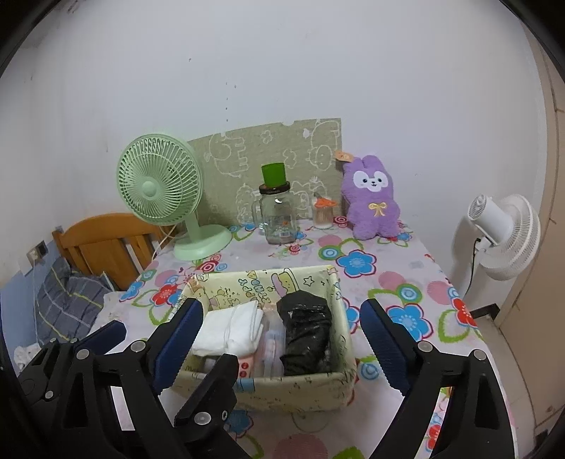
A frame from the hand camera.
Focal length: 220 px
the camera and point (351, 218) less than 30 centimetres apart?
No
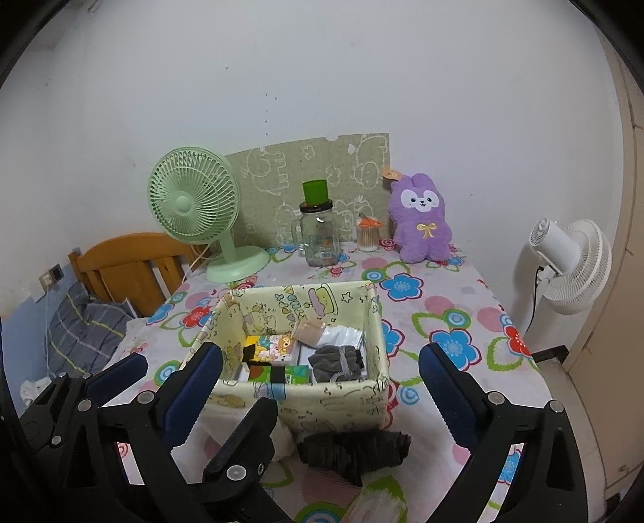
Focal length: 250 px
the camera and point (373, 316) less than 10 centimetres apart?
No
